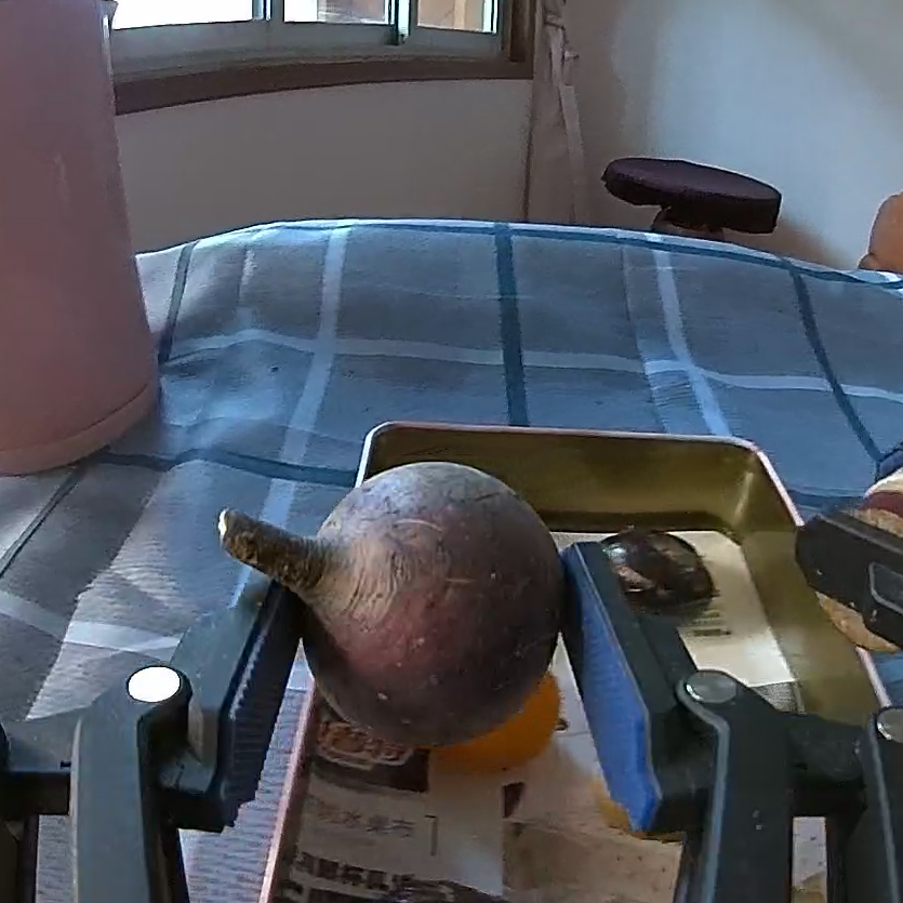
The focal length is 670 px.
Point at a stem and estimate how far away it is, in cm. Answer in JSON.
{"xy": [296, 559], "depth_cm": 10.2}
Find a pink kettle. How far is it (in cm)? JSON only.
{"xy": [20, 345], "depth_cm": 26.2}
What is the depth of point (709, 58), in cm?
216.4
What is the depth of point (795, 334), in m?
0.385
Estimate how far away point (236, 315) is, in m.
0.387
